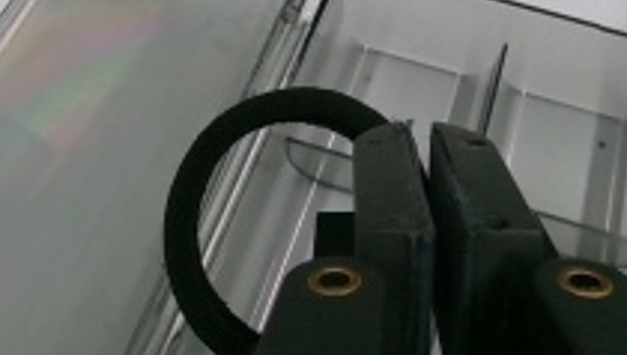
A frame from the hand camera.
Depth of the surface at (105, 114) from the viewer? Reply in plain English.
The camera depth at the surface at (105, 114) is 237 millimeters.

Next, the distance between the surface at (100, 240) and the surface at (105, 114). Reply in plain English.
The real-world distance between the surface at (100, 240) and the surface at (105, 114) is approximately 47 millimeters.

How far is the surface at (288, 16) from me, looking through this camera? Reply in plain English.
Relative to the camera, the surface at (288, 16) sits at a depth of 201 millimeters.

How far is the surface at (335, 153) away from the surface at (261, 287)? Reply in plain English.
The actual distance between the surface at (335, 153) and the surface at (261, 287) is close to 49 millimeters.

